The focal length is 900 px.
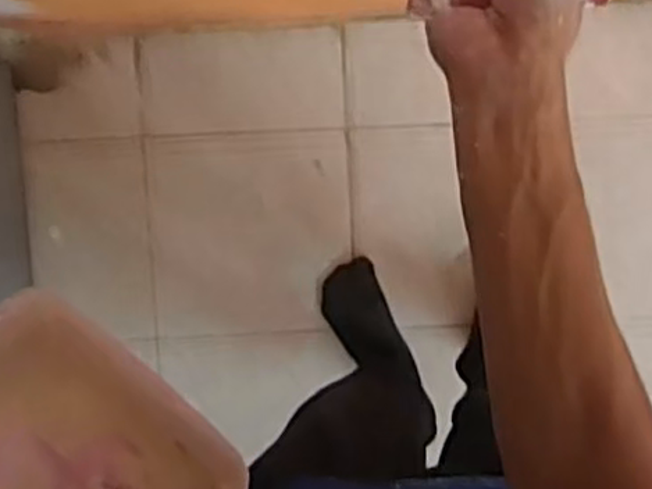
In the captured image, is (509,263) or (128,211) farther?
(128,211)

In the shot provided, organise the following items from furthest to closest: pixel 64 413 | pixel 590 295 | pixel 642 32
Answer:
pixel 642 32 > pixel 64 413 > pixel 590 295

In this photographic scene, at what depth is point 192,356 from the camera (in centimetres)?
130.5

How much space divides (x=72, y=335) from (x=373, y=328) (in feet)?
2.502

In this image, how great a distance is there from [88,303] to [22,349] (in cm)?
77.3

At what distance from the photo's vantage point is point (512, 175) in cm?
42.1

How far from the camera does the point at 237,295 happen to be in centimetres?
129.7

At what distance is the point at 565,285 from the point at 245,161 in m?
0.895

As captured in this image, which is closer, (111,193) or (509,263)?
(509,263)

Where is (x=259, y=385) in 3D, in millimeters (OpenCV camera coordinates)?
(-96, 202, 1300)

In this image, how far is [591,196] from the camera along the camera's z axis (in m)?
1.284

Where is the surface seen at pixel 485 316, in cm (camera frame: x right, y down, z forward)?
(7.8, 3.5, 43.9)

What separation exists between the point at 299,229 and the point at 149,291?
9.23 inches

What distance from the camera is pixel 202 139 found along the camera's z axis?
127.6 centimetres

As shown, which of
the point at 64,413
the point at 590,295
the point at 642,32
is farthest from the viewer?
the point at 642,32

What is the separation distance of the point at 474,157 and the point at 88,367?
0.287 m

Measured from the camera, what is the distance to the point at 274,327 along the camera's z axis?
1.303m

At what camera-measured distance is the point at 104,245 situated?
4.275 ft

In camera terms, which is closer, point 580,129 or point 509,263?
point 509,263

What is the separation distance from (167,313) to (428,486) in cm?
77.7

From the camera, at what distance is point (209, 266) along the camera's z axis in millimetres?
1294

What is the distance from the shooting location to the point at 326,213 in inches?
50.90

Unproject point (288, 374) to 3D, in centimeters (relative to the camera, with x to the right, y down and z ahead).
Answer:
(-5.4, 18.7, 130.3)
